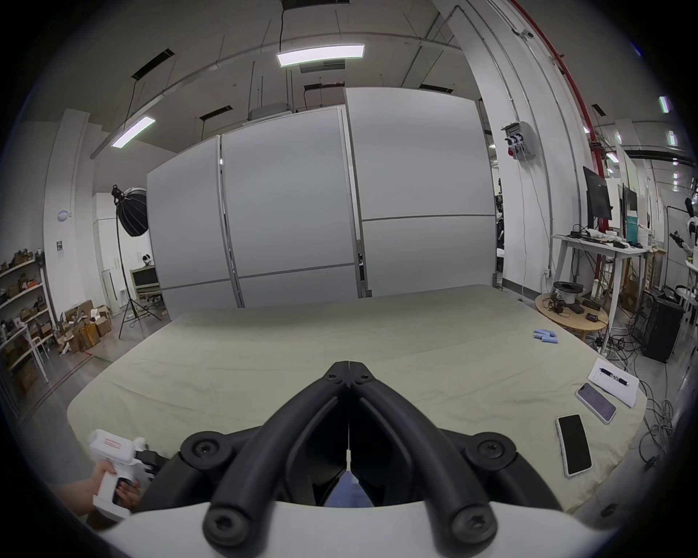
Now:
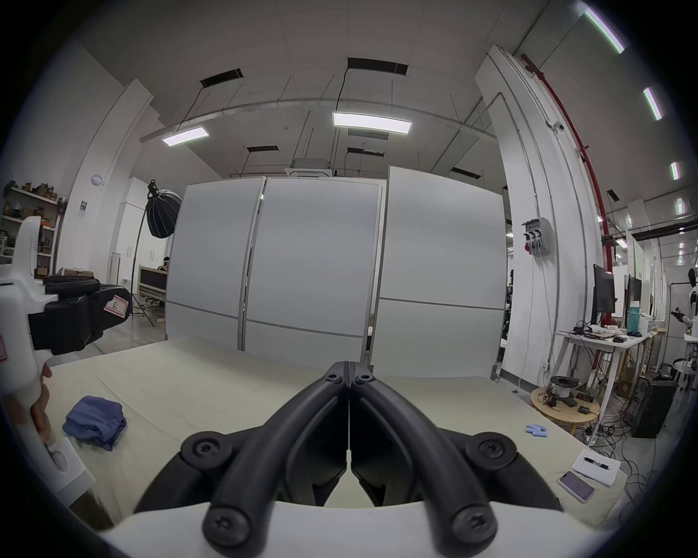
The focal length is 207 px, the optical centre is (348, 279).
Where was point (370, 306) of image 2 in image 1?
[354, 231]
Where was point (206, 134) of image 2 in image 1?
[153, 121]
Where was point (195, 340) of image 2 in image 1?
[195, 313]
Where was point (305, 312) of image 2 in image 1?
[292, 253]
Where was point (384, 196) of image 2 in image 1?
[345, 118]
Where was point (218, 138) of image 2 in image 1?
[166, 120]
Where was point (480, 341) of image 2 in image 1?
[474, 249]
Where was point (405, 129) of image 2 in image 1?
[359, 53]
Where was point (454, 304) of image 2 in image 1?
[442, 214]
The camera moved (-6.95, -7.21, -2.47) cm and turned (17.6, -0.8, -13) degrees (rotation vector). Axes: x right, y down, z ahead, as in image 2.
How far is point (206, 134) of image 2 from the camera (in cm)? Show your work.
Match in image 1: (153, 121)
Lens distortion: too large to triangulate
Depth by eye ≈ 265.6 cm
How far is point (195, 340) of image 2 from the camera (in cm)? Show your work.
Match in image 1: (195, 313)
Lens distortion: too large to triangulate
Depth by eye ≈ 109.6 cm
